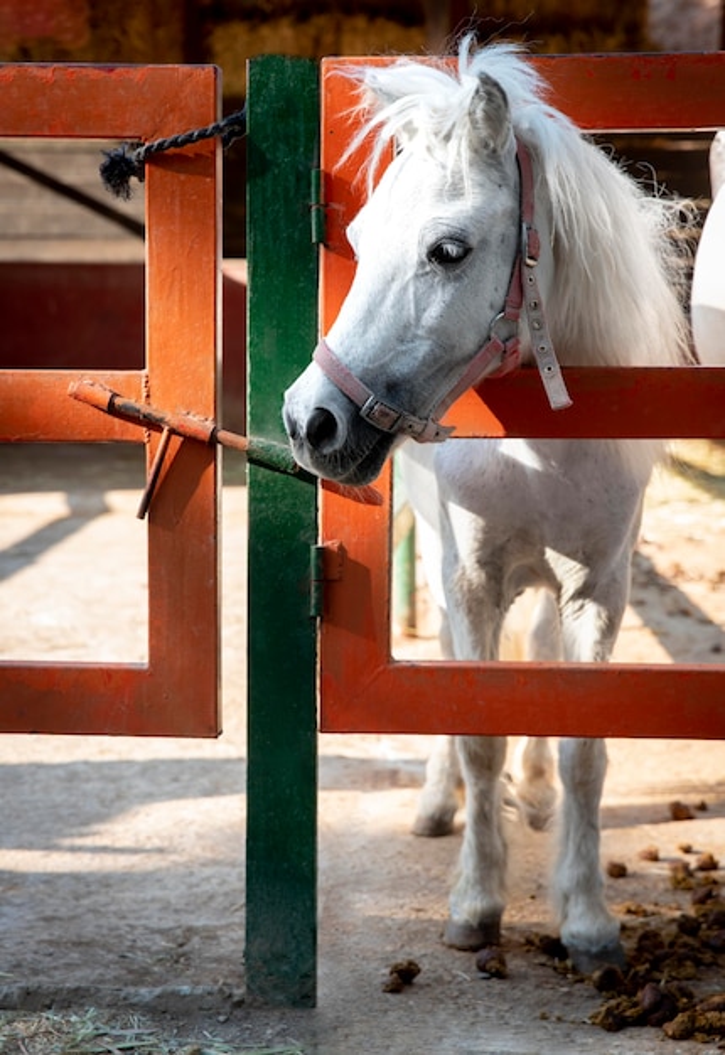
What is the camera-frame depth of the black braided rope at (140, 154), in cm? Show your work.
Edge pixels: (102, 182), (245, 110)
True size across the line of sight ≈ 25.7 cm
Size in the image = sqrt((245 - 102)^2 + (182 - 110)^2) = 160 px
Focal length ≈ 2750 px
Distance = focal length * true size / size in the image = 2750 * 25.7 / 160 = 441.7 cm
